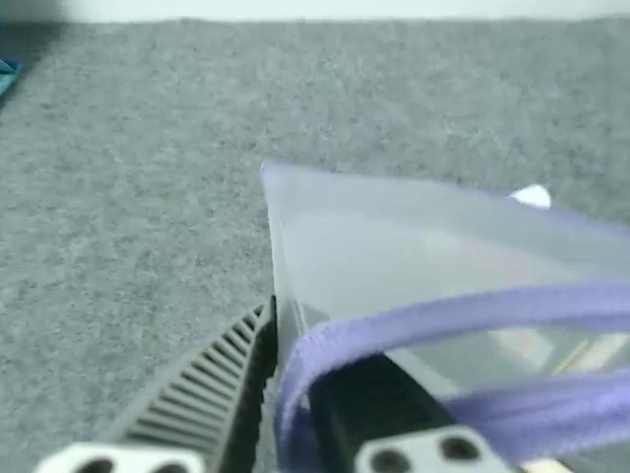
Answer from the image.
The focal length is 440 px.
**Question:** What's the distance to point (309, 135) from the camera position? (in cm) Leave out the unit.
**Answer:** 33.8

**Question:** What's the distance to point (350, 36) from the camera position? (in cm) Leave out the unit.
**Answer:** 41.7

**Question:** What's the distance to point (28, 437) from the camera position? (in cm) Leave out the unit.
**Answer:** 21.1

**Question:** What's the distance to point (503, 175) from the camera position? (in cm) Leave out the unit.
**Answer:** 31.7

